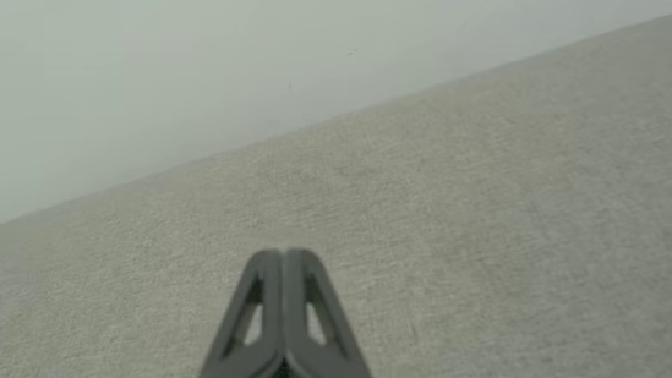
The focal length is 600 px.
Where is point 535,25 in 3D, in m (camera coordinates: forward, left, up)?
(0.602, -0.188, 0.156)

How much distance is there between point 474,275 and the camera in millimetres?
267

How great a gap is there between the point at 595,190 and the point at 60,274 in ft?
1.040

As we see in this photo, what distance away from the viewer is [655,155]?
302 millimetres

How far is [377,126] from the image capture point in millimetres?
420

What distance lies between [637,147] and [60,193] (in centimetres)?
59.4

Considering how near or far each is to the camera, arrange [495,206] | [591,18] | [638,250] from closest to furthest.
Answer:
[638,250], [495,206], [591,18]

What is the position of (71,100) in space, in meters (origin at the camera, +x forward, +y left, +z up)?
(0.617, 0.280, 0.095)

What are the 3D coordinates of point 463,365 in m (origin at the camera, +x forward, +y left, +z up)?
(0.231, -0.049, -0.068)

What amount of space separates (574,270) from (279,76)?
42.0 cm

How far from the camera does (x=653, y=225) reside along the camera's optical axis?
26.5 cm

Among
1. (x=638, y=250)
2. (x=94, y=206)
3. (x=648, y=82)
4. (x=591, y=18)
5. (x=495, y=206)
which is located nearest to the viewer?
(x=638, y=250)

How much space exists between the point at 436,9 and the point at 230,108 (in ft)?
0.738

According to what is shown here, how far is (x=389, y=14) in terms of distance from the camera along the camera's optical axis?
59.0 cm

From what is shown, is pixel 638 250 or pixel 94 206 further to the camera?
pixel 94 206

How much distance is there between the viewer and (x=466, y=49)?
612 millimetres

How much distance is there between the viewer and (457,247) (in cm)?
28.4

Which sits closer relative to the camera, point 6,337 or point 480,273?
point 480,273

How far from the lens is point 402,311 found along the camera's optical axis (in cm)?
26.1

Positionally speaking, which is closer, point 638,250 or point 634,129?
point 638,250

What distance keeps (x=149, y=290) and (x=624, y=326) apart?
0.234 metres

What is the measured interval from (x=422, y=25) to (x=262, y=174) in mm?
274

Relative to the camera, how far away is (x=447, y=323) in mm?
250
